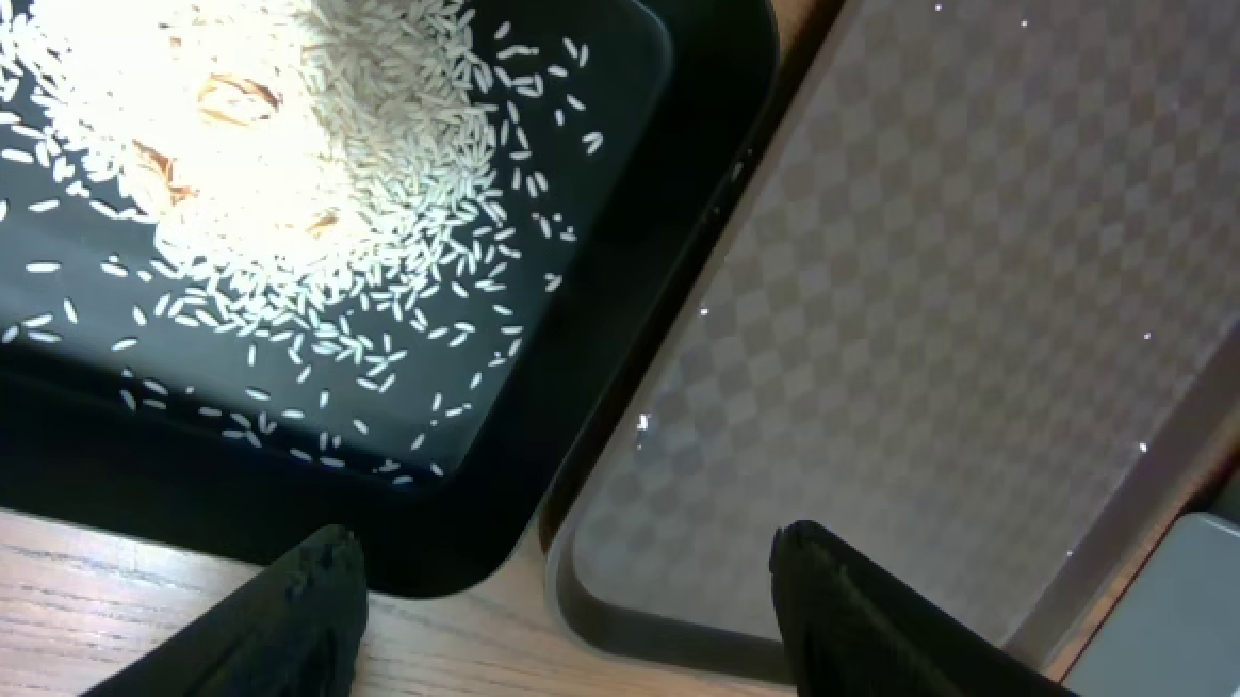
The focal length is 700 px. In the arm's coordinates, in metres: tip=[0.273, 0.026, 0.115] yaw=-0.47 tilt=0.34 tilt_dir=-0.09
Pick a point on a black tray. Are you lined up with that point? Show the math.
Black tray: pixel (11, 433)
Spot straight below the gripper: (432, 296)
Gap right in the picture ≈ -0.108 m
Gap up in the picture ≈ -0.021 m
Picture right, in the arm's axes = (cos(yaw), sin(yaw)) = (cos(-0.47), sin(-0.47)) = (0.892, -0.453)
Picture up, in the arm's axes = (-sin(yaw), cos(yaw)) = (0.453, 0.892)
Move = gap right × picture right + gap up × picture up = -0.108 × (0.892, -0.453) + (-0.021) × (0.453, 0.892) = (-0.106, 0.030) m
New position = tip + move = (0.273, 0.026) + (-0.106, 0.030) = (0.167, 0.056) m
Distance to move = √((-0.106)² + 0.030²) = 0.110 m
Lined up (within 0.02 m)? 0.110 ≥ 0.02, so no
